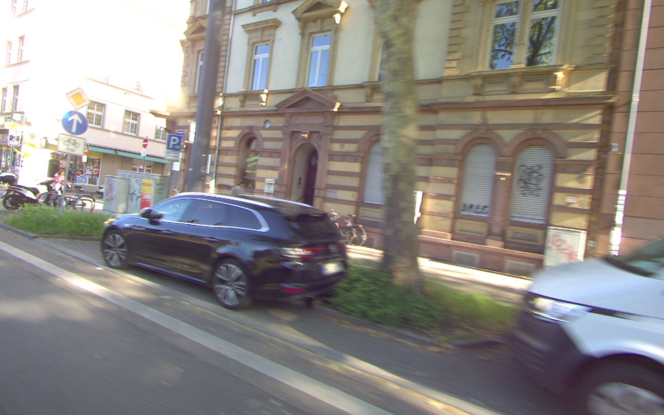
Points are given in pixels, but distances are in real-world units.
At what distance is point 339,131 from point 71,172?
24154 millimetres

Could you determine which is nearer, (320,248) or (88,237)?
(320,248)

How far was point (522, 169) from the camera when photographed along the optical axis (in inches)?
418

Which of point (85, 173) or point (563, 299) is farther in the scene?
point (85, 173)

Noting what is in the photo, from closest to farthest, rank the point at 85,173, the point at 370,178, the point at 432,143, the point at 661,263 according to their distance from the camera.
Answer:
the point at 661,263
the point at 432,143
the point at 370,178
the point at 85,173

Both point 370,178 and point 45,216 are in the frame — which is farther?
point 370,178

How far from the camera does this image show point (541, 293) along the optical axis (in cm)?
315

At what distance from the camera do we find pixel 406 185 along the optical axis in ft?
17.0

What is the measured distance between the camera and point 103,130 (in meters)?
28.9

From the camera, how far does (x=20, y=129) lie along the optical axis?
25107 millimetres

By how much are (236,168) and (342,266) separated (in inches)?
496

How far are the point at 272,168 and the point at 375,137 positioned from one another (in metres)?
4.72

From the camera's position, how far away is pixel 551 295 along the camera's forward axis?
304cm

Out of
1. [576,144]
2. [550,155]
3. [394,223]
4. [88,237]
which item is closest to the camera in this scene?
[394,223]

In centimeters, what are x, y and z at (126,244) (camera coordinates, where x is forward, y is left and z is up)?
(599, 335, -59)

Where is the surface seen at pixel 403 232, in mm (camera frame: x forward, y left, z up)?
(5220, -1015, -349)

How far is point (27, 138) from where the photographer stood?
2525cm

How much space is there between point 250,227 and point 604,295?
3.81m

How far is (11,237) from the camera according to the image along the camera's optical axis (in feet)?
26.1

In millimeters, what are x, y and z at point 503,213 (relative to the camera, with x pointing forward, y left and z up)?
(10550, -4952, -169)

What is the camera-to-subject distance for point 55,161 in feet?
88.3

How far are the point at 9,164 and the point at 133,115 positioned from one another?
919 centimetres

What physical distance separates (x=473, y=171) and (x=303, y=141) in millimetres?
6579
